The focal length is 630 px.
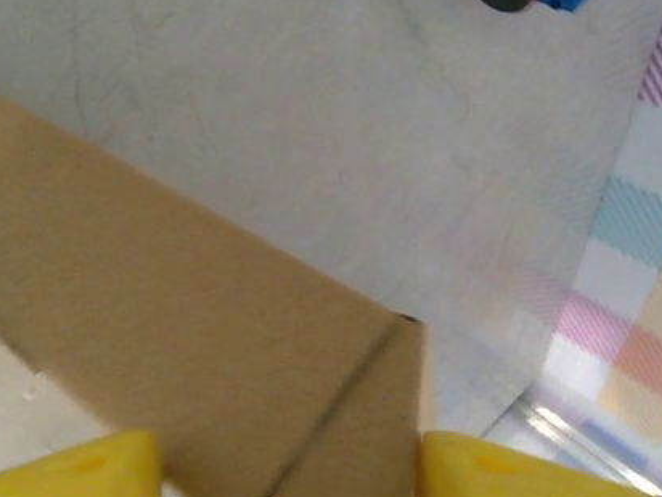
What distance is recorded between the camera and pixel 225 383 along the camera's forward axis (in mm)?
99

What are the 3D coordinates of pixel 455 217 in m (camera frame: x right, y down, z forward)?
(0.084, -0.021, 0.437)

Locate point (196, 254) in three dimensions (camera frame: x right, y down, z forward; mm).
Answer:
(-24, 1, 113)

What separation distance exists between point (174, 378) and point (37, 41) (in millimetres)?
121

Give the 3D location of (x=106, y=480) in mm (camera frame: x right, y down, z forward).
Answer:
(-26, 27, 73)

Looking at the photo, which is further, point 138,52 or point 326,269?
point 326,269

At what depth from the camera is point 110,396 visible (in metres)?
0.101

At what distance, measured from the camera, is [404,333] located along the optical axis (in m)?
0.101

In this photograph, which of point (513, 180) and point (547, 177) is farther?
point (547, 177)

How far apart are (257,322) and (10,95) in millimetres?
120

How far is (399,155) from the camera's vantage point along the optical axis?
0.343m

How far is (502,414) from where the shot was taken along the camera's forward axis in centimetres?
94.3

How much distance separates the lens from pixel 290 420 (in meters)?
0.094

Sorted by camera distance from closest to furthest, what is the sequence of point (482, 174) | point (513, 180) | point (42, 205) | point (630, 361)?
1. point (42, 205)
2. point (482, 174)
3. point (513, 180)
4. point (630, 361)

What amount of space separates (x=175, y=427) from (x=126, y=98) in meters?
0.137

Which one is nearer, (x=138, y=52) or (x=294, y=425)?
(x=294, y=425)

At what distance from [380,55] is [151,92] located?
0.391 ft

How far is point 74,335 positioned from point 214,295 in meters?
0.026

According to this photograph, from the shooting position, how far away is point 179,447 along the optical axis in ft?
0.311

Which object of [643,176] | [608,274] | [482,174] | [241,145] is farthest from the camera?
[608,274]

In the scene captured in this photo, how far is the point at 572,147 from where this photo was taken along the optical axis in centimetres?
53.3

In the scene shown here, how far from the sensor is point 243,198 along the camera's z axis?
269 mm

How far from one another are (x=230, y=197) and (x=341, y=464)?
0.609 ft
